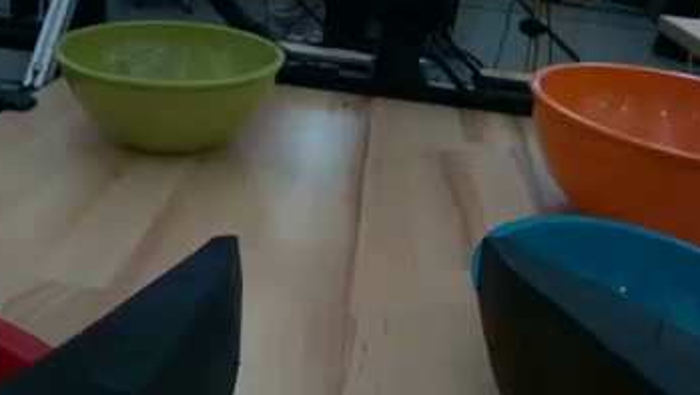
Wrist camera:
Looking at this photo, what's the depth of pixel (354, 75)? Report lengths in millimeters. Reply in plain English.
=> The estimated depth of pixel (354, 75) from the camera is 735 mm.
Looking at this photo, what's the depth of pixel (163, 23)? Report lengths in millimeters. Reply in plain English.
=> The estimated depth of pixel (163, 23) from the camera is 582 mm.
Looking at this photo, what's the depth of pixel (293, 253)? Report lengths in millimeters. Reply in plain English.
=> The estimated depth of pixel (293, 253) from the camera is 421 mm.
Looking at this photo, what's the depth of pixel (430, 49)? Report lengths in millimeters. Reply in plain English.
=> The estimated depth of pixel (430, 49) from the camera is 732 mm.
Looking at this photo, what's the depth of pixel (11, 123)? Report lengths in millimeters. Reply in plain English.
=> The estimated depth of pixel (11, 123) from the camera is 539 mm.
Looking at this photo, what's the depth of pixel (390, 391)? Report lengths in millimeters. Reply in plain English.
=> The estimated depth of pixel (390, 391) from the camera is 324 mm.
